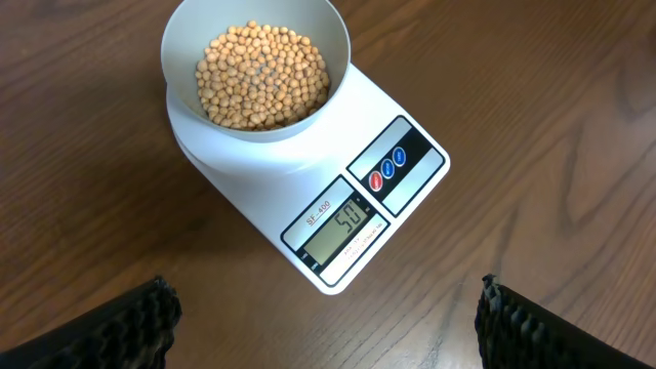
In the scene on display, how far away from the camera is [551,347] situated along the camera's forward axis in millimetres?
71

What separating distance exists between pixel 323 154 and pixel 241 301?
128 millimetres

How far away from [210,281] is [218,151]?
0.099 metres

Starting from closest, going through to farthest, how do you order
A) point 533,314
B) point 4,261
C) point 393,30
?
point 533,314, point 4,261, point 393,30

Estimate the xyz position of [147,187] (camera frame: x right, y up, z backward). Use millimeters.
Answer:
(-148, -2, -266)

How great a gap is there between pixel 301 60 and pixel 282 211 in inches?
4.53

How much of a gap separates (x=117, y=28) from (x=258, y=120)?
0.189 metres

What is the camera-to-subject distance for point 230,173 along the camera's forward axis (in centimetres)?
23.8

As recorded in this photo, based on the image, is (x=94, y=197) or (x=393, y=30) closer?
(x=94, y=197)

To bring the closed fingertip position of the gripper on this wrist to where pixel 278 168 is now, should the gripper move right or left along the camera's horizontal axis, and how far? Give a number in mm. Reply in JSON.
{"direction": "left", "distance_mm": 38}

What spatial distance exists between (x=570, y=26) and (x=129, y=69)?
1.436 ft

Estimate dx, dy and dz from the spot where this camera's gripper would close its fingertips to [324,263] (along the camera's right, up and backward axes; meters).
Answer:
(-0.004, -0.024, -0.150)

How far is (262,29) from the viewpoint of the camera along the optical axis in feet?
0.841

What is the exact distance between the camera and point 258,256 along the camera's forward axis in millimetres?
260

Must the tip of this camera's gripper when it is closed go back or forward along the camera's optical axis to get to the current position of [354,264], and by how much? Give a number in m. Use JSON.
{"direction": "forward", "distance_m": 0.154}

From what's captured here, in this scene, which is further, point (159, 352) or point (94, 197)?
point (94, 197)

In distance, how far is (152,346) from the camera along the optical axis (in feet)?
0.294

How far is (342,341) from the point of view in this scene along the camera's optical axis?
24.9 centimetres

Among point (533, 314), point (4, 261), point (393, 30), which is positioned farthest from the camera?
point (393, 30)

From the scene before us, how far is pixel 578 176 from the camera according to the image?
0.301 meters

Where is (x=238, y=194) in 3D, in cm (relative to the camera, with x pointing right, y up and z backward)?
(-6.9, -0.7, -24.7)

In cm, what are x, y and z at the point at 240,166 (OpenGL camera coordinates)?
(-6.5, 1.3, -23.8)

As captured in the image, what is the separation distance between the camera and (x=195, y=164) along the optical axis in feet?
0.826

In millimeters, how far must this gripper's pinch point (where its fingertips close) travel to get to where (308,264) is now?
151

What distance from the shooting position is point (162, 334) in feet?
0.309

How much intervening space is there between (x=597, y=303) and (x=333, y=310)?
0.219 meters
